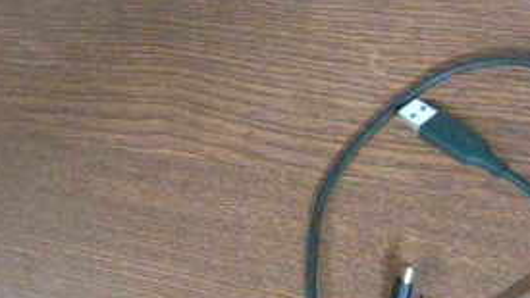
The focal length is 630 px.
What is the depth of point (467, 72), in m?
0.276
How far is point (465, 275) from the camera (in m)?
0.261
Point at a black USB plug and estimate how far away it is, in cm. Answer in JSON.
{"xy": [446, 133], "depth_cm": 26.8}
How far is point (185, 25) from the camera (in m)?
0.323
